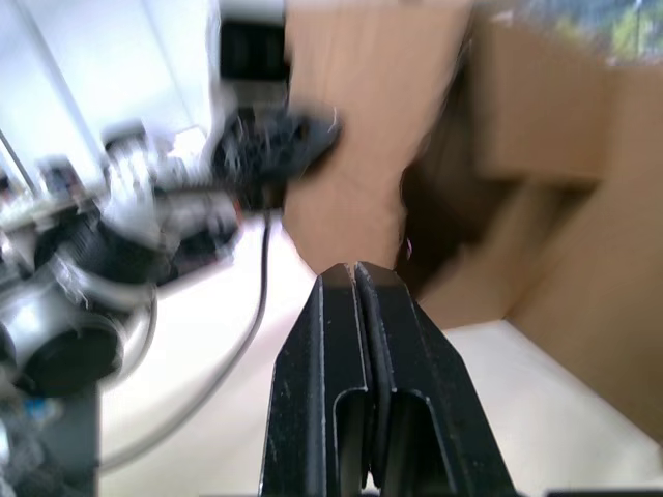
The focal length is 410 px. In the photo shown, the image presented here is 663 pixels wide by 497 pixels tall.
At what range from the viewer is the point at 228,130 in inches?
8.23

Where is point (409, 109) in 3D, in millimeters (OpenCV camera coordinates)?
(24, -45, 131)

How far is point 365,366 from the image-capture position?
0.207 feet

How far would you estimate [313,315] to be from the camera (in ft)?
0.24

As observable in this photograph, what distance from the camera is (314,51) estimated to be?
172 millimetres

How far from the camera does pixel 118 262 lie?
27.0 centimetres

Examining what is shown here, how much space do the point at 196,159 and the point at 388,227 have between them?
5.33 inches

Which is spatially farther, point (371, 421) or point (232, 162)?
point (232, 162)

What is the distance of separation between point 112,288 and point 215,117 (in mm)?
143

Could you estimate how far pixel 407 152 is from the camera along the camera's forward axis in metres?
0.14

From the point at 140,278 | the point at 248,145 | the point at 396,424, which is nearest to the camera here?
the point at 396,424

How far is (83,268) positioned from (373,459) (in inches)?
10.48

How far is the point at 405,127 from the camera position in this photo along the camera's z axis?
0.13m

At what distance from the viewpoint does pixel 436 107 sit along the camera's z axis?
0.12 m

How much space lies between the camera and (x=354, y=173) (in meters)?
0.16

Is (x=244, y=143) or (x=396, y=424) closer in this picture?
(x=396, y=424)

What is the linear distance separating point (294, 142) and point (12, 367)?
0.787ft

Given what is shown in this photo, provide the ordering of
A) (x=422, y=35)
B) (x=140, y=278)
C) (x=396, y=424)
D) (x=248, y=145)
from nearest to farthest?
(x=396, y=424)
(x=422, y=35)
(x=248, y=145)
(x=140, y=278)

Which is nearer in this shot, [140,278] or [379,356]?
[379,356]

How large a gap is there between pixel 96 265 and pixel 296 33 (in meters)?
0.20

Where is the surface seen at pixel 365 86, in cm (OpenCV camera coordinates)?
(1.1, -5.9, 14.9)

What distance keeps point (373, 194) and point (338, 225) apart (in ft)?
0.09

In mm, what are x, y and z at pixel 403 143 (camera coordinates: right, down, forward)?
(23, -35, 136)
